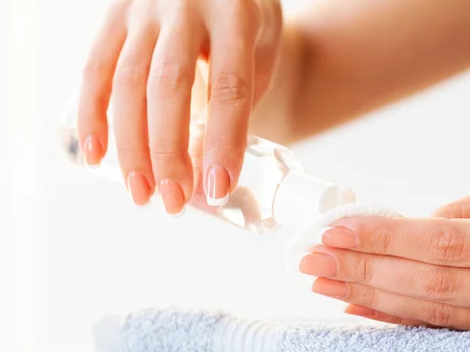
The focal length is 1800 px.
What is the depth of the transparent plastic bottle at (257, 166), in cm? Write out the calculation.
Edge pixels: (71, 98), (351, 202)
Physical size ~ 14.0 cm
Size in the image = sqrt((351 - 71)**2 + (202 - 98)**2) = 299 px
Distance from the camera = focal length * physical size / size in the image = 1800 * 14.0 / 299 = 84.3 cm
